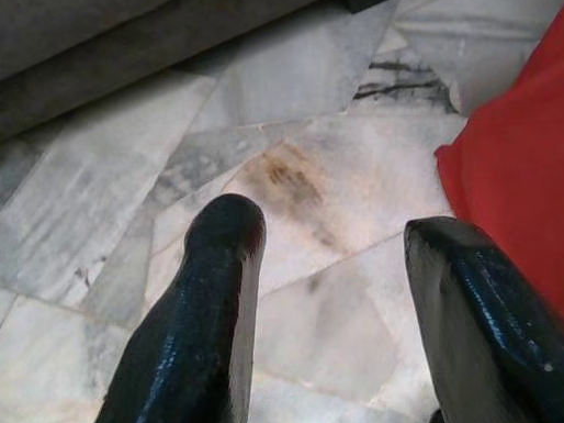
The pillow seen at (562, 162) — depth? -> Close to 18.4 inches.
Which one is more in the foreground, the point at (460, 153) or the point at (307, 51)? -> I'd say the point at (460, 153).
In terms of distance from the camera, does the point at (387, 9) exceed the point at (83, 311)? -> Yep.
How distant is the point at (387, 9) from the pillow seen at (562, 162)? -> ~23.2 inches
